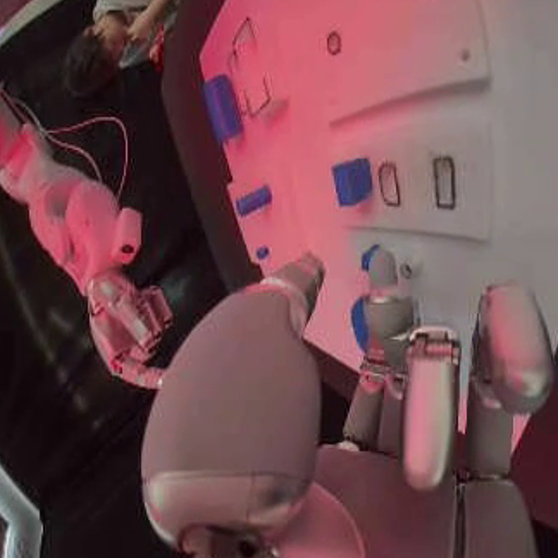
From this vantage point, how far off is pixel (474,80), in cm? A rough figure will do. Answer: Pixel (474,80) has a depth from the camera of 7 cm.
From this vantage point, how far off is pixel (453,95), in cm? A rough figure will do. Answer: Pixel (453,95) has a depth from the camera of 8 cm.
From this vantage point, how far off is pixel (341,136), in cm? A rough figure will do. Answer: Pixel (341,136) has a depth from the camera of 16 cm.
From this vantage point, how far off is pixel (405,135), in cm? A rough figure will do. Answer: Pixel (405,135) has a depth from the camera of 11 cm.
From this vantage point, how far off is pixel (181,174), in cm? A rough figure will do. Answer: Pixel (181,174) has a depth from the camera of 62 cm.
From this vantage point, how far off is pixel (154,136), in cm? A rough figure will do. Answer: Pixel (154,136) has a depth from the camera of 57 cm.
